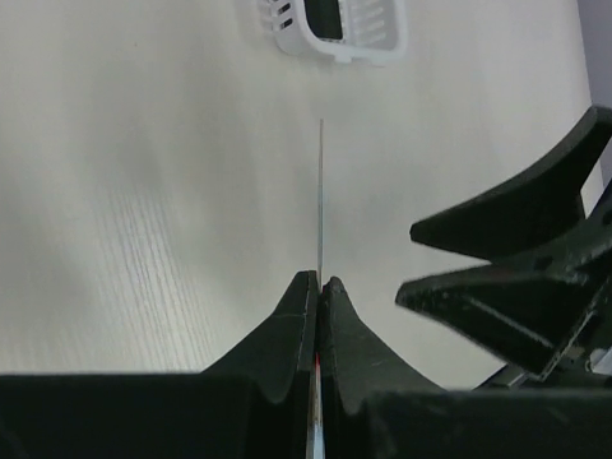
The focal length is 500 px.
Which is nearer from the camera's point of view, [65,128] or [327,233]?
[65,128]

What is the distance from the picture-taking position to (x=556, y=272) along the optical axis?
212mm

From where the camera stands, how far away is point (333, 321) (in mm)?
105

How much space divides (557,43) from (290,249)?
0.507m

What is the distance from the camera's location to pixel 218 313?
0.301 meters

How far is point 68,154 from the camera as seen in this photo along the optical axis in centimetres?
25.1

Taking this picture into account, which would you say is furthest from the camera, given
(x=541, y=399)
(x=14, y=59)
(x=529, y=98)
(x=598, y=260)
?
(x=529, y=98)

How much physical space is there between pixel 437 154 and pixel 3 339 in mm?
358

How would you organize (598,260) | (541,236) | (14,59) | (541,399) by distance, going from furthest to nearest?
(541,236), (14,59), (598,260), (541,399)

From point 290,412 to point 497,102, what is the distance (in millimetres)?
540

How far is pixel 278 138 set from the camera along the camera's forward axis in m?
0.336

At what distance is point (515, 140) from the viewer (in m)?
0.541

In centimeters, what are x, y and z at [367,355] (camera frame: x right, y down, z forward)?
(1.1, 2.2, 8.8)

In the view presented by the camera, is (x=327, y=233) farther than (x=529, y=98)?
No

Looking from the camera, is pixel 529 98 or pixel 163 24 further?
pixel 529 98

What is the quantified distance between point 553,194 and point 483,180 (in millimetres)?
232

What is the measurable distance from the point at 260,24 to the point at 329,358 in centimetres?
29.4

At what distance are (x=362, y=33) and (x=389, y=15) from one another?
30 mm

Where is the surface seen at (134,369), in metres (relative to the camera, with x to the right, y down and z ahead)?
(-0.092, 0.075, 0.267)

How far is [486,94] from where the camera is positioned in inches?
19.94

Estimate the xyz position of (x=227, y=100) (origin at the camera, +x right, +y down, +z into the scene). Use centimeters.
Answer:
(-4.9, -8.1, 31.2)

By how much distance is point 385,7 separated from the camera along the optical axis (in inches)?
15.89

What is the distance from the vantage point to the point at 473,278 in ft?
0.784
